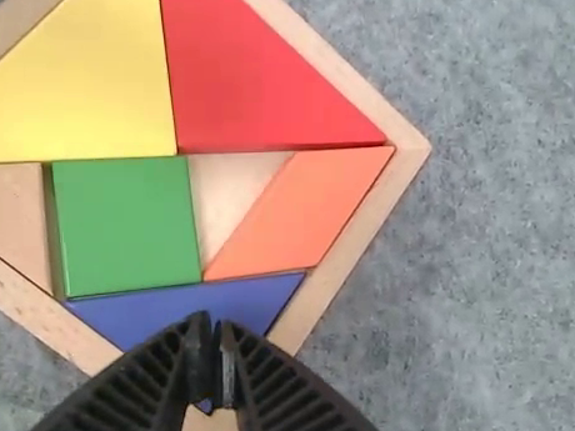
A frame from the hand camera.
From the viewpoint of this photo, point x=204, y=86 is 16.4 centimetres away.
Of the pair point x=434, y=70 and point x=139, y=31, the one farther out is point x=434, y=70.
Relative to the camera, point x=296, y=385 sits at a depth of 10.7 centimetres.
